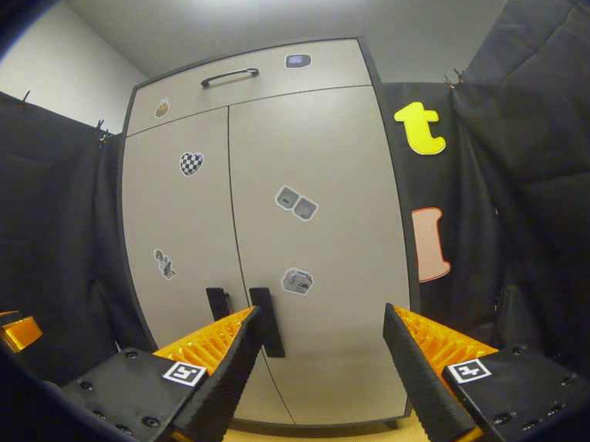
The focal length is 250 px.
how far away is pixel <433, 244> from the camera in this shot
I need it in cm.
82.2 centimetres
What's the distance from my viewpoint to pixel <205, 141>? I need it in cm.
38.6 centimetres
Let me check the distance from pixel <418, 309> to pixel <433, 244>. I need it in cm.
60.2 centimetres
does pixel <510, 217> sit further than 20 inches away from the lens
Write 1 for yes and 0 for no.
1
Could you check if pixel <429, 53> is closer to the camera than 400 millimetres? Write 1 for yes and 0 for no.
0
